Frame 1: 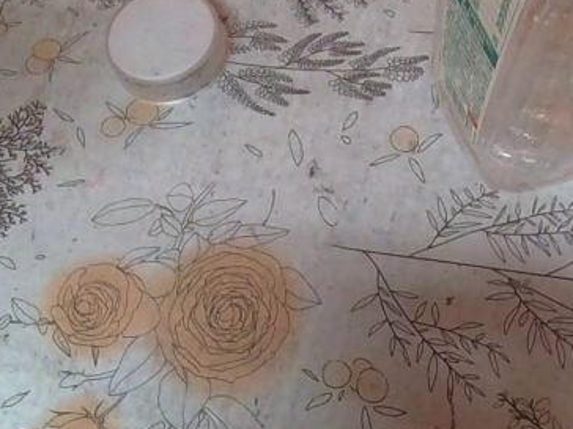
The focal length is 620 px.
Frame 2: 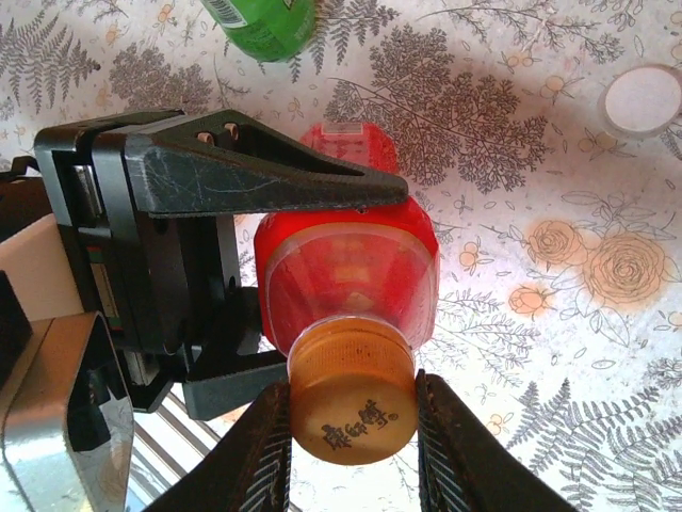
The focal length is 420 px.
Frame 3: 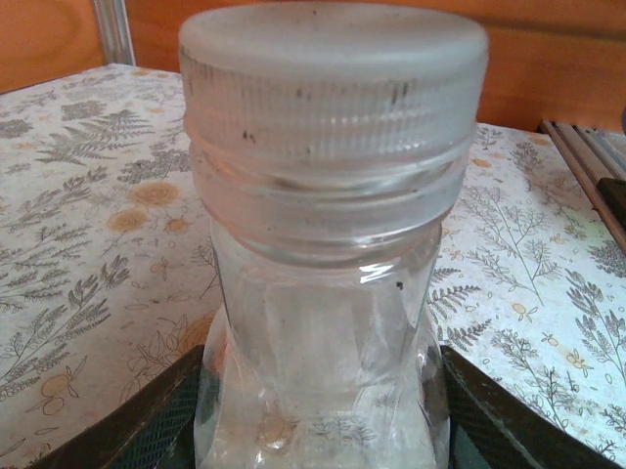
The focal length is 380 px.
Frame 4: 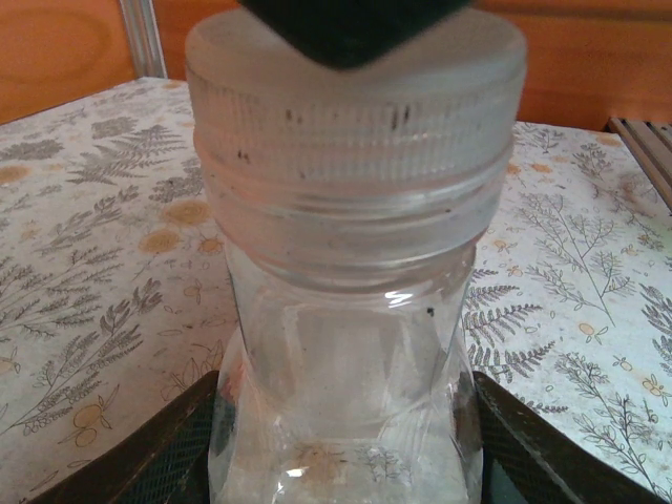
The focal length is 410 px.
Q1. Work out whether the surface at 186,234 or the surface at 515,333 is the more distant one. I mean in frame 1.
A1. the surface at 186,234

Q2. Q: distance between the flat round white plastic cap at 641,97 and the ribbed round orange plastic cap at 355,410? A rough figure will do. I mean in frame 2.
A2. 0.26m

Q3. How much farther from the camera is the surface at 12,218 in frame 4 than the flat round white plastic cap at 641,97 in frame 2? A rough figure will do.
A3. 0.07m

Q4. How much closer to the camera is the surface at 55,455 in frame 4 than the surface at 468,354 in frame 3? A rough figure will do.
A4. 0.04m

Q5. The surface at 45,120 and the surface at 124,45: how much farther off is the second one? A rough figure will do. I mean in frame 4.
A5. 0.18m

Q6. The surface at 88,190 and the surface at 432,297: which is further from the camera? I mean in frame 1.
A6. the surface at 88,190

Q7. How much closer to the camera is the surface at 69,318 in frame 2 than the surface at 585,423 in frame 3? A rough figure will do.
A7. 0.09m

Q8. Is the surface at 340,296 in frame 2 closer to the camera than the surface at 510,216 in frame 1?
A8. yes

